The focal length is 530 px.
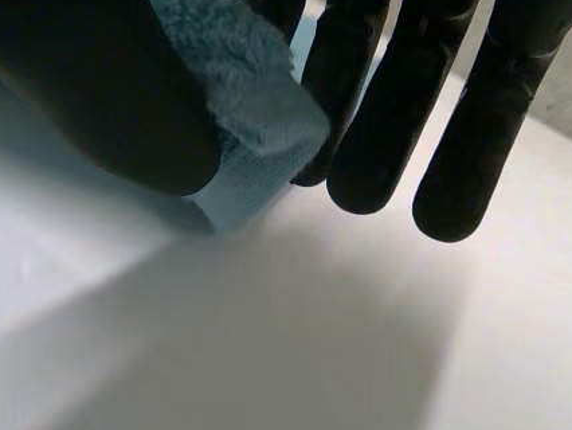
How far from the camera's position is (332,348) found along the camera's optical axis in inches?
6.31

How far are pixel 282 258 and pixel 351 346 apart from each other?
0.124 feet

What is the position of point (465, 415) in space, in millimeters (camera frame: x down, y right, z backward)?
(62, 55, -161)

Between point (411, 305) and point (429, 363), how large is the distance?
24 millimetres

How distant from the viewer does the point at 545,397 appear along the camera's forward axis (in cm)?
18.1

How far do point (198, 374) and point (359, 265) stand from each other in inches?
3.10

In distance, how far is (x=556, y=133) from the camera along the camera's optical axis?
55.4 centimetres

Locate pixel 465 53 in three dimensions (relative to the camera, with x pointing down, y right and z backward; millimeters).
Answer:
(-176, 195, -577)

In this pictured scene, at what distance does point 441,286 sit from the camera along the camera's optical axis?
0.20 metres

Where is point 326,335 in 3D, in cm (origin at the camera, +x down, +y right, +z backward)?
(3.7, 1.3, -16.4)

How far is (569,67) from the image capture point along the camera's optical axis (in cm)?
53.9

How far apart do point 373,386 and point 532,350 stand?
7.9 centimetres

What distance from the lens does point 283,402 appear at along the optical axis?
140 millimetres

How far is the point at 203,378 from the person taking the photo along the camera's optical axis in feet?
0.45

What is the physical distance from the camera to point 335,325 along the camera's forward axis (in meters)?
0.17

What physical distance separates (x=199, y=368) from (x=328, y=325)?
0.150 ft

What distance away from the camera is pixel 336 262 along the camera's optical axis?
19.1cm

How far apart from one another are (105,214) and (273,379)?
0.07 metres
